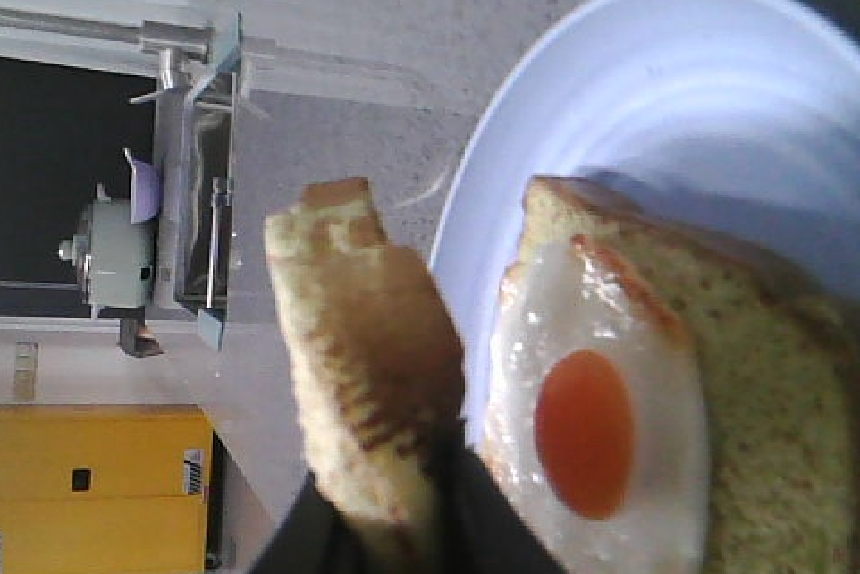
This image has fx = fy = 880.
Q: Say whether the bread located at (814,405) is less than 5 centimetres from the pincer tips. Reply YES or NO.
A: NO.
